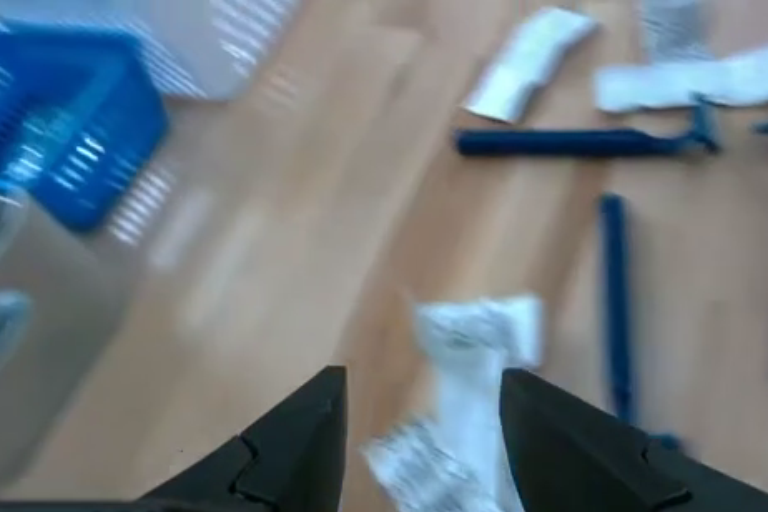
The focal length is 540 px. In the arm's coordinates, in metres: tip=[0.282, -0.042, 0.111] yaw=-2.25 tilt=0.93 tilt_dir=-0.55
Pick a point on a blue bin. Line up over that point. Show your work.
Blue bin: at (45, 97)
Spot straight below the gripper: (449, 503)
Gap right in the picture ≈ -0.269 m
Gap up in the picture ≈ 0.294 m
Picture right, in the arm's axes = (cos(yaw), sin(yaw)) = (cos(-2.25), sin(-2.25)) = (-0.628, -0.778)
Picture up, in the arm's axes = (-sin(yaw), cos(yaw)) = (0.778, -0.628)
Move = gap right · picture right + gap up · picture up = -0.269 · (-0.628, -0.778) + 0.294 · (0.778, -0.628) = (0.398, 0.025) m
New position = tip + move = (0.282, -0.042) + (0.398, 0.025) = (0.680, -0.017) m
Length of the move = √(0.398² + 0.025²) = 0.399 m
Already lined up (within 0.02 m)? 0.399 ≥ 0.02, so no
